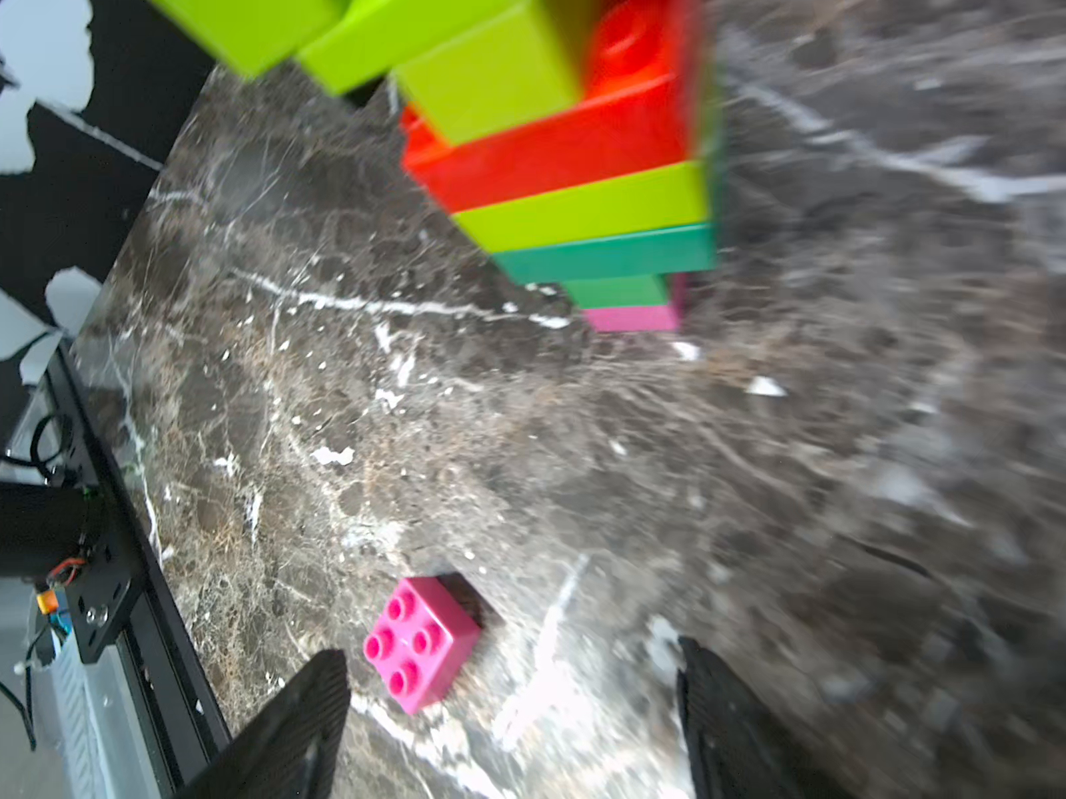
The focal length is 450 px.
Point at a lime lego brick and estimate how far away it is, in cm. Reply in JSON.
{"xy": [503, 76], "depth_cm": 8.0}
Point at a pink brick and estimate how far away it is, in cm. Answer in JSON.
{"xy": [418, 644], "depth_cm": 16.5}
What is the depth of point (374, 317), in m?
0.251
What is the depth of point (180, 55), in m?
0.502
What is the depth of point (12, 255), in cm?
47.5
